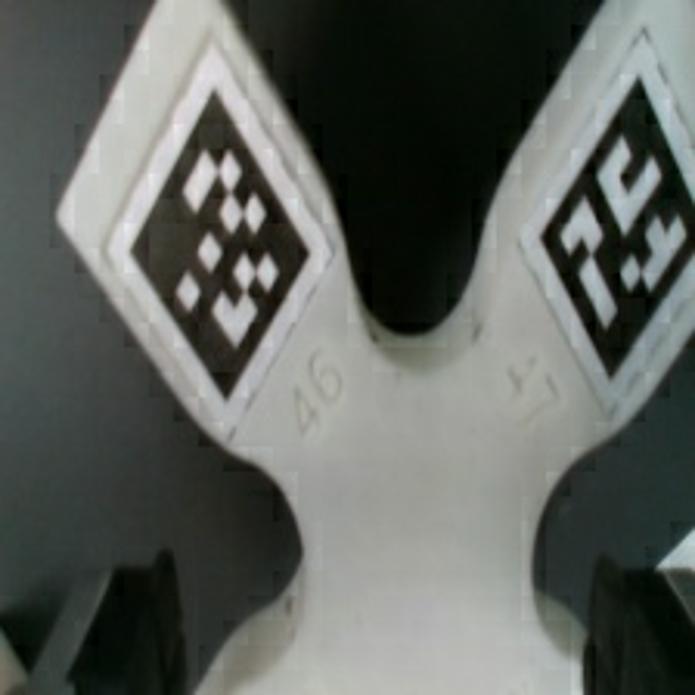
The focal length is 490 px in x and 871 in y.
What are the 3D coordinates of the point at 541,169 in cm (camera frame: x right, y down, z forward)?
(3.0, -1.5, 7.8)

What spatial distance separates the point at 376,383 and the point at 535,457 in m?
0.029

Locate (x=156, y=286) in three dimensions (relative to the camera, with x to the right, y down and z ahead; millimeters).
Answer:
(-31, -5, 78)

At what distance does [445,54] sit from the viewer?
0.367 ft

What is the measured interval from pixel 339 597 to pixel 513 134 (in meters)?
0.072

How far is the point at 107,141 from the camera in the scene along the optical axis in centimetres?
7.4

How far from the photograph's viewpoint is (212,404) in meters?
0.081

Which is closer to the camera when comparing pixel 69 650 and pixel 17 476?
pixel 69 650

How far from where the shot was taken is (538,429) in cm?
8.4

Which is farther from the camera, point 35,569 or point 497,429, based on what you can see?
point 35,569

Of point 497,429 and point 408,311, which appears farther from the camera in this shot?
point 408,311

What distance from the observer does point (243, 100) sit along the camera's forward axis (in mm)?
74

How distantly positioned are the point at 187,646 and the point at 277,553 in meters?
0.029

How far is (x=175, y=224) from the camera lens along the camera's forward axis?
76 millimetres

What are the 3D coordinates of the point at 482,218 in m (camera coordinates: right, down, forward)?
(0.031, -0.017, 0.118)

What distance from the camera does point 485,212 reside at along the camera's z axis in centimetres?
11.8

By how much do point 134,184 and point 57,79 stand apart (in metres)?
0.051

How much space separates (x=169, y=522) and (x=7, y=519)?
1.60 inches

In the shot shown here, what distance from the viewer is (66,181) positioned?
0.113m

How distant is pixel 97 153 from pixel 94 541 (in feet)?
0.247

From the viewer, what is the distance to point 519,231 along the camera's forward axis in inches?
3.09

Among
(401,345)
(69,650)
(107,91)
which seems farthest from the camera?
(107,91)

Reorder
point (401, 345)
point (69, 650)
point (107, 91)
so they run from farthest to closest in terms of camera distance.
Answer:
point (107, 91), point (401, 345), point (69, 650)
